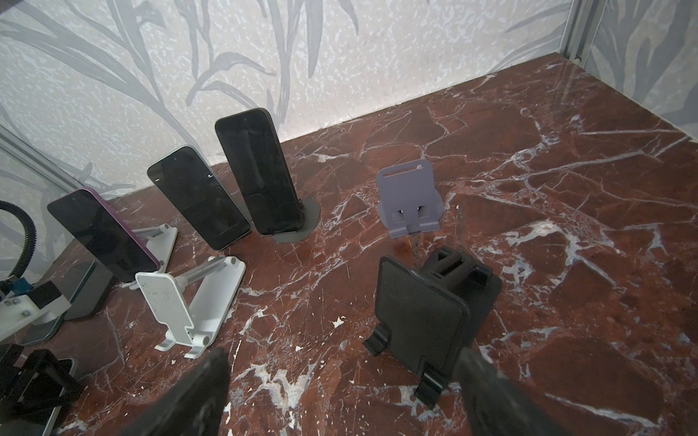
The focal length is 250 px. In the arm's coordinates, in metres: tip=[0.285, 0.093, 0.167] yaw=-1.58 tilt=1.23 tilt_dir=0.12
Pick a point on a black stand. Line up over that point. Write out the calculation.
Black stand: pixel (434, 303)
Spot straight below the gripper: (402, 414)
Error right in the picture: about 0.044 m
Error up in the picture: about 0.045 m
Picture right, in the arm's axes = (cos(yaw), sin(yaw)) = (cos(-1.58), sin(-1.58)) = (-0.009, -1.000)
Picture up, in the arm's axes = (-sin(yaw), cos(yaw)) = (1.000, -0.009)
Move = error right * picture right + error up * picture up = 0.044 * (-0.009, -1.000) + 0.045 * (1.000, -0.009) = (0.045, -0.044) m
New position = tip + move = (0.285, 0.093) + (0.045, -0.044) = (0.330, 0.049) m
Length of the move = sqrt(0.045^2 + (-0.044)^2) = 0.063 m
Lined up before the move (within 0.02 m)? 0.063 >= 0.02, so no
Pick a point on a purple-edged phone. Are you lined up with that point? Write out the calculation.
Purple-edged phone: pixel (81, 211)
Spot straight below the gripper: (402, 414)
Error right in the picture: about -0.390 m
Error up in the picture: about 0.220 m
Picture right, in the arm's axes = (cos(yaw), sin(yaw)) = (cos(-1.58), sin(-1.58)) = (-0.009, -1.000)
Picture up, in the arm's axes = (-sin(yaw), cos(yaw)) = (1.000, -0.009)
Move = error right * picture right + error up * picture up = -0.390 * (-0.009, -1.000) + 0.220 * (1.000, -0.009) = (0.224, 0.388) m
New position = tip + move = (0.285, 0.093) + (0.224, 0.388) = (0.509, 0.481) m
Length of the move = sqrt(0.224^2 + 0.388^2) = 0.448 m
Lined up (within 0.02 m)? 0.448 >= 0.02, so no
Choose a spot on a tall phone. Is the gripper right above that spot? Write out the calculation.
Tall phone: pixel (245, 132)
Spot straight below the gripper: (402, 414)
Error right in the picture: about -0.111 m
Error up in the picture: about 0.232 m
Picture right, in the arm's axes = (cos(yaw), sin(yaw)) = (cos(-1.58), sin(-1.58)) = (-0.009, -1.000)
Picture up, in the arm's axes = (-sin(yaw), cos(yaw)) = (1.000, -0.009)
Move = error right * picture right + error up * picture up = -0.111 * (-0.009, -1.000) + 0.232 * (1.000, -0.009) = (0.233, 0.109) m
New position = tip + move = (0.285, 0.093) + (0.233, 0.109) = (0.518, 0.202) m
Length of the move = sqrt(0.233^2 + 0.109^2) = 0.257 m
Lined up (within 0.02 m)? 0.257 >= 0.02, so no
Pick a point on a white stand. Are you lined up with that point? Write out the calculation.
White stand: pixel (192, 323)
Spot straight below the gripper: (402, 414)
Error right in the picture: about -0.215 m
Error up in the picture: about 0.083 m
Picture right, in the arm's axes = (cos(yaw), sin(yaw)) = (cos(-1.58), sin(-1.58)) = (-0.009, -1.000)
Picture up, in the arm's axes = (-sin(yaw), cos(yaw)) = (1.000, -0.009)
Move = error right * picture right + error up * picture up = -0.215 * (-0.009, -1.000) + 0.083 * (1.000, -0.009) = (0.085, 0.214) m
New position = tip + move = (0.285, 0.093) + (0.085, 0.214) = (0.370, 0.307) m
Length of the move = sqrt(0.085^2 + 0.214^2) = 0.230 m
Lined up (within 0.02 m)? 0.230 >= 0.02, so no
